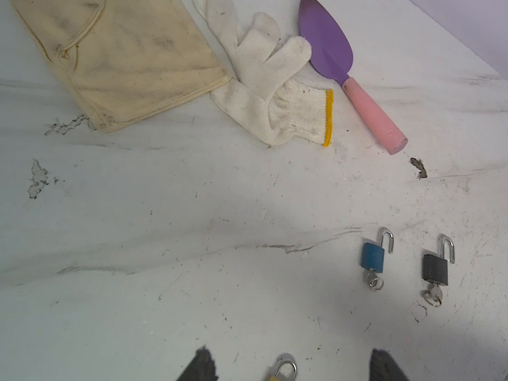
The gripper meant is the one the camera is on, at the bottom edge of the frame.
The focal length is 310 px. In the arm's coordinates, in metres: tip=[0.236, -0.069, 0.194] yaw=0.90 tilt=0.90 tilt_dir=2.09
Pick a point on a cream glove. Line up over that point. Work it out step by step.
Cream glove: pixel (93, 28)
Going straight down, the gripper lands at: (199, 338)
Offset right in the picture ≈ -0.116 m
Offset up in the picture ≈ 0.241 m
Picture right, in the arm's axes = (cos(yaw), sin(yaw)) = (cos(0.90), sin(0.90)) = (0.622, 0.783)
Picture up, in the arm's axes = (-sin(yaw), cos(yaw)) = (-0.783, 0.622)
Move = offset right · picture right + offset up · picture up = -0.116 · (0.622, 0.783) + 0.241 · (-0.783, 0.622) = (-0.261, 0.059) m
Goal = tip + move = (0.236, -0.069) + (-0.261, 0.059) = (-0.025, -0.010) m
Length of the move = √((-0.261)² + 0.059²) = 0.268 m
Lined up already (within 0.02 m)? 0.268 ≥ 0.02, so no
